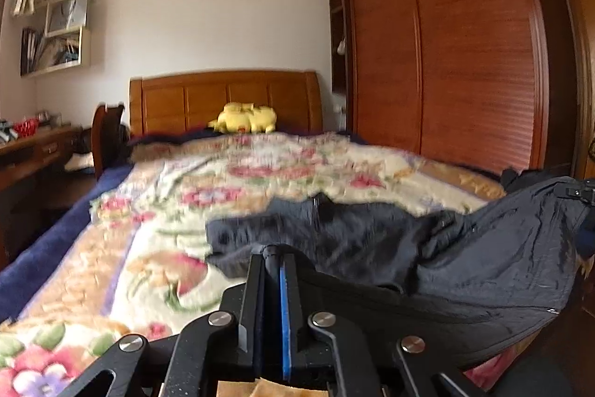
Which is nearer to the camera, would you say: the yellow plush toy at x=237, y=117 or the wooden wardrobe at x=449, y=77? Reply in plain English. Comparing the yellow plush toy at x=237, y=117 with the wooden wardrobe at x=449, y=77, the nearer to the camera is the wooden wardrobe.
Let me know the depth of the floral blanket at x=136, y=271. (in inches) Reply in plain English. From where the picture was taken, the floral blanket at x=136, y=271 is about 19.2 inches away.
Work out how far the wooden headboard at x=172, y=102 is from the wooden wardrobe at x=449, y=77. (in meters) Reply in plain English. Measured in 3D, the distance from the wooden headboard at x=172, y=102 to the wooden wardrobe at x=449, y=77 is 1.703 meters.
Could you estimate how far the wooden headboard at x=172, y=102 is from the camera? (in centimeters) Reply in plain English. Seen from the camera, the wooden headboard at x=172, y=102 lies at a depth of 184.3 centimeters.
